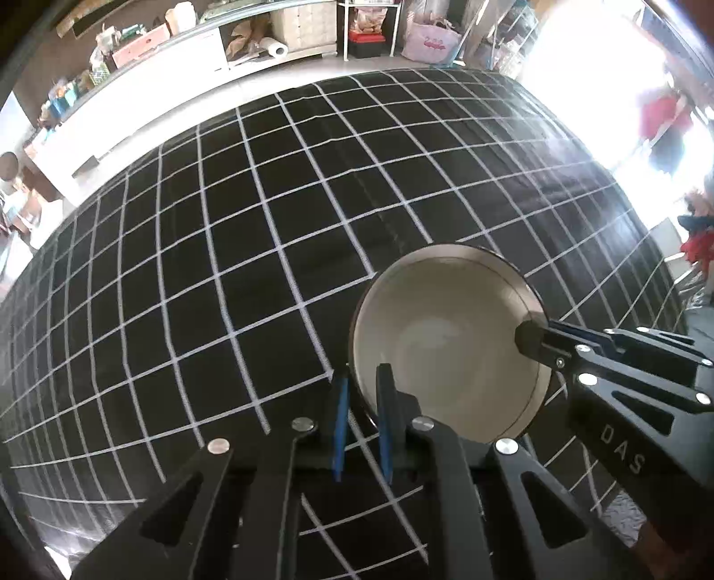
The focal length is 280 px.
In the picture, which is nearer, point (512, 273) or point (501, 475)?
point (501, 475)

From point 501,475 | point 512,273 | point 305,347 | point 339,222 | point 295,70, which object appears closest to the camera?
point 501,475

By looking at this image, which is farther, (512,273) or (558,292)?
(558,292)

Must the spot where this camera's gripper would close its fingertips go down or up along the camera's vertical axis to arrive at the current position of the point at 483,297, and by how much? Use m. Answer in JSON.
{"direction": "up", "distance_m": 0.035}

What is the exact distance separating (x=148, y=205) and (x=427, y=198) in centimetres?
24.2

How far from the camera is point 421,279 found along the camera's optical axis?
0.121 m

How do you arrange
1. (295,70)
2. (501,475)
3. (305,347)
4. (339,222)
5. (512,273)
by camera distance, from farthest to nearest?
(295,70)
(339,222)
(305,347)
(512,273)
(501,475)

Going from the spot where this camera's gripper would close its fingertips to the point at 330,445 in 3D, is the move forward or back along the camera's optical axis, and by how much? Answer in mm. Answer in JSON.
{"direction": "back", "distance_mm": 60}

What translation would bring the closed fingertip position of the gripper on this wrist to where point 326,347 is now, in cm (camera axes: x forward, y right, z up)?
(2.0, -1.9, 0.8)

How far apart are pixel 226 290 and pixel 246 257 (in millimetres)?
26

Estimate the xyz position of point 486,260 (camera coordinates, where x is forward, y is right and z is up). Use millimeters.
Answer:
(115, 57, 17)

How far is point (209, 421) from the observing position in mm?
132

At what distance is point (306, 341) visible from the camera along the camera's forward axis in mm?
151

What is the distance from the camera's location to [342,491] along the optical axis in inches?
4.87

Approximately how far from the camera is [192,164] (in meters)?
0.196

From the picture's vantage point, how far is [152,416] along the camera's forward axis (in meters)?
0.128

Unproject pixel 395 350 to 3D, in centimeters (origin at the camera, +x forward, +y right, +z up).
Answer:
(12.1, 1.5, -2.4)

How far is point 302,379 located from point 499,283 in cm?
11.3

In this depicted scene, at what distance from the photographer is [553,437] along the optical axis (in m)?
0.134

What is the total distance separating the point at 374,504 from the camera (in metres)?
0.122

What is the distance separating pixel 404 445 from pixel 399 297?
6.6 cm

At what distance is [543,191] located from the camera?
20.3 centimetres

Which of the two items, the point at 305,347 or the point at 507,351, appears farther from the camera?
the point at 305,347

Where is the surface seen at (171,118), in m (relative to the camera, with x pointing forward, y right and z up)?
(0.858, -0.918, 0.874)

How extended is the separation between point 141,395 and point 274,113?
27.5 cm

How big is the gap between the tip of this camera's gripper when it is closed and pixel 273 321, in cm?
6.0

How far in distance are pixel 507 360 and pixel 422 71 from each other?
1.219 ft
